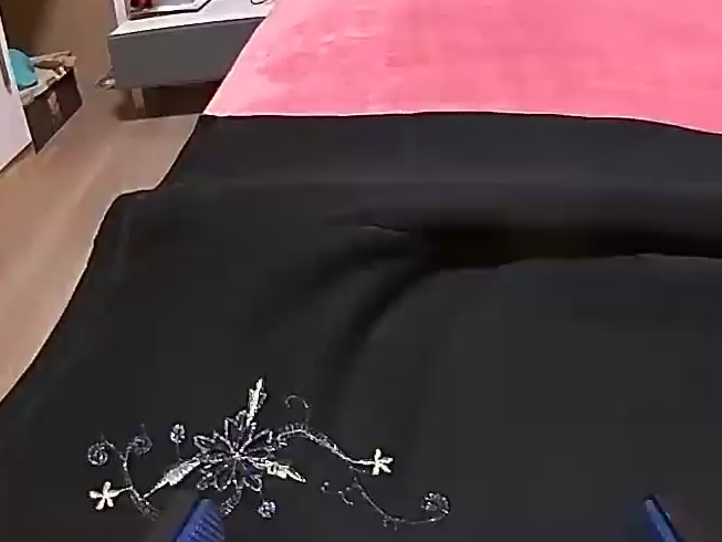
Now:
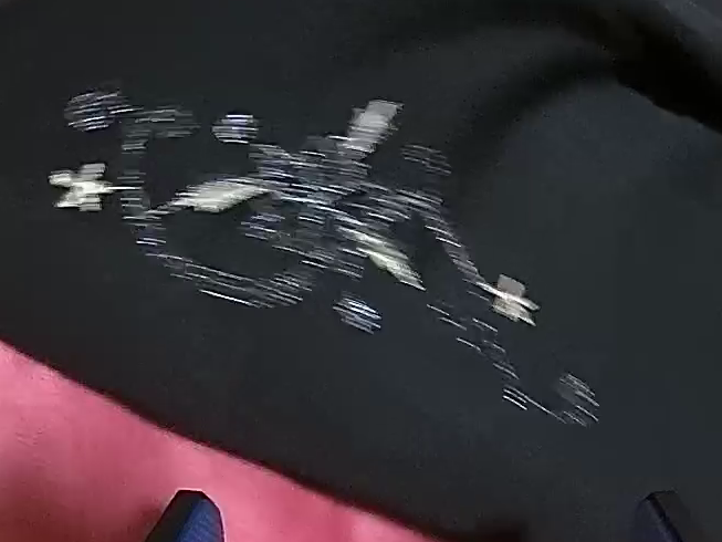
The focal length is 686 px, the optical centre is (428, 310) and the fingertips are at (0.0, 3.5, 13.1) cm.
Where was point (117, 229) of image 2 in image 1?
[131, 510]
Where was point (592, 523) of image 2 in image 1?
out of view
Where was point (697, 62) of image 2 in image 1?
[486, 226]
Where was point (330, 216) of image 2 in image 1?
[241, 461]
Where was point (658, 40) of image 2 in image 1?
[452, 226]
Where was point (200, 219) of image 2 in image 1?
[172, 490]
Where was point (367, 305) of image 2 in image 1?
[271, 502]
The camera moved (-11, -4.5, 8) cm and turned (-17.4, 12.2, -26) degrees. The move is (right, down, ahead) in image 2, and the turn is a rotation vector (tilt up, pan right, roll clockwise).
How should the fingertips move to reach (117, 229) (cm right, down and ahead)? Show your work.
Match in image 1: (131, 510)
Lens distortion: too large to triangulate
Estimated depth ≈ 14.8 cm
Right of the camera ≈ -7.3 cm
Down from the camera ≈ -1.9 cm
Offset = (right, down, depth) - fingertips = (-7.3, -1.9, 14.8) - (0.0, 3.5, 13.1) = (-7.3, -5.4, 1.7) cm
If I closed now, would that point be between the fingertips? no
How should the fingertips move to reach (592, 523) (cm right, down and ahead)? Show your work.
Match in image 1: out of view, so can't triangulate
Estimated depth ≈ 17.4 cm
Right of the camera ≈ 4.4 cm
Down from the camera ≈ 5.7 cm
Offset = (right, down, depth) - fingertips = (4.4, 5.7, 17.4) - (0.0, 3.5, 13.1) = (4.4, 2.2, 4.3) cm
If I closed now, would that point be between the fingertips? no
